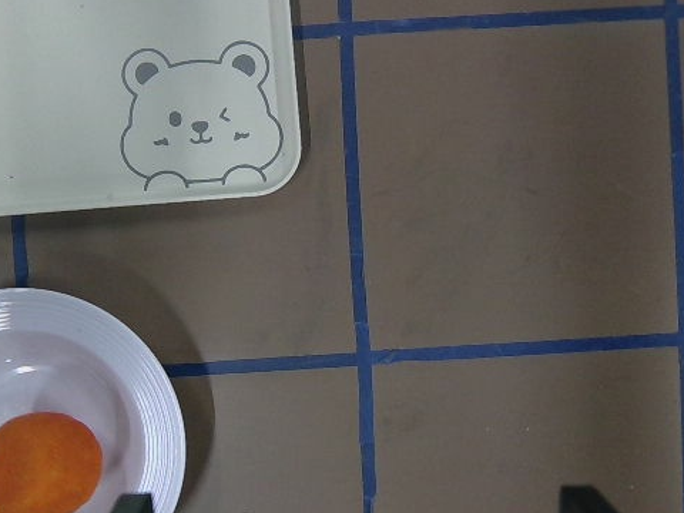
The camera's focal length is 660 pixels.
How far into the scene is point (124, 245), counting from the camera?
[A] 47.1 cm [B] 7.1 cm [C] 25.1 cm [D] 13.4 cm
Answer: A
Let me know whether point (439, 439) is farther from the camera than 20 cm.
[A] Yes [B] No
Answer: A
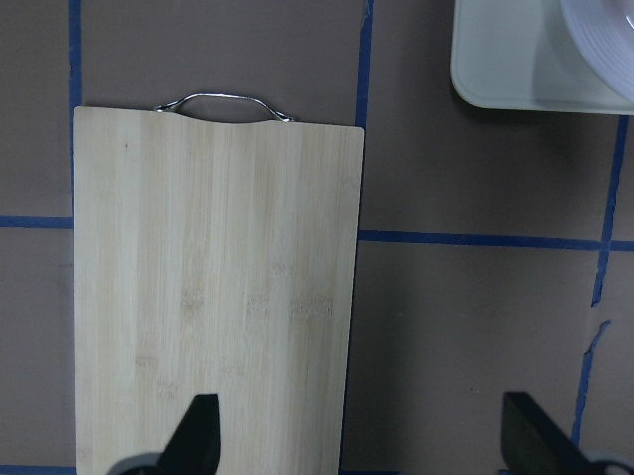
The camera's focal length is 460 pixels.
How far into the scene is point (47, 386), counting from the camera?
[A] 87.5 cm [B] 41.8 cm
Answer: B
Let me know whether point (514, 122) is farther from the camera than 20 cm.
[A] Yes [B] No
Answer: A
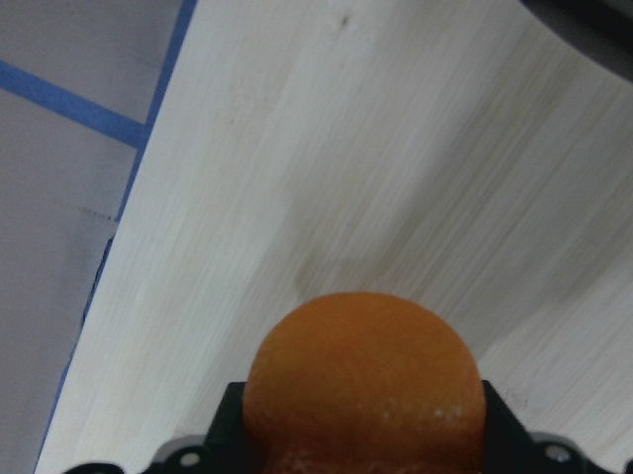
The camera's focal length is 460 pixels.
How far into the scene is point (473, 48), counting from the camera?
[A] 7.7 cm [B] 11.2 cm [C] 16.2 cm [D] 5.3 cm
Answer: C
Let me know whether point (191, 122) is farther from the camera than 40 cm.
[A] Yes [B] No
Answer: B
